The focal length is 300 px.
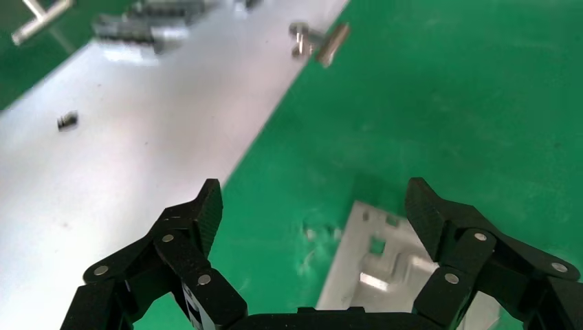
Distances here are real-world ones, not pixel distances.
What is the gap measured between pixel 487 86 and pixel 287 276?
0.275 meters

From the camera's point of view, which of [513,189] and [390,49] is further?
[390,49]

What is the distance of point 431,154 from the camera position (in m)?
0.270

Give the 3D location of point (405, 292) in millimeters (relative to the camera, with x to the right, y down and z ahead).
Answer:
(83, 90, 216)

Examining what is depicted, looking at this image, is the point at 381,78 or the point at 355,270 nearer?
the point at 355,270

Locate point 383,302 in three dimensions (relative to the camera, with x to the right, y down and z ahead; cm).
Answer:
(6.6, 9.6, 21.4)

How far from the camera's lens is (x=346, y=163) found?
275mm

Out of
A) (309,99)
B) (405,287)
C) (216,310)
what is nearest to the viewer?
(216,310)

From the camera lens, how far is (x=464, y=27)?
1.164 feet

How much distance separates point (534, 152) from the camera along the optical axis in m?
0.262

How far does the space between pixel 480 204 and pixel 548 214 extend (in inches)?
1.95

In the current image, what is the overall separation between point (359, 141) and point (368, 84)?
0.077 meters

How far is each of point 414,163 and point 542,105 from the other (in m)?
0.145

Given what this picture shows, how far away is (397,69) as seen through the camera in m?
0.329

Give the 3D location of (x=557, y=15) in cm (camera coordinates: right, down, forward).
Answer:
(31.3, -18.1, 35.1)

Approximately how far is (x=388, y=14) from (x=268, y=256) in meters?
0.334

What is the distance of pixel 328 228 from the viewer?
0.246 m

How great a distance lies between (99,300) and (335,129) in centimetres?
24.5

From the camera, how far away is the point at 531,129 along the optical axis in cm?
27.4

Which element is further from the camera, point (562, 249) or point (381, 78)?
point (381, 78)

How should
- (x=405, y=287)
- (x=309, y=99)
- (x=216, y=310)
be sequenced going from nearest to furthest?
(x=216, y=310) → (x=405, y=287) → (x=309, y=99)

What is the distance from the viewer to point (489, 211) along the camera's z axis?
24.0 cm

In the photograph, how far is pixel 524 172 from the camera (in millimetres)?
254
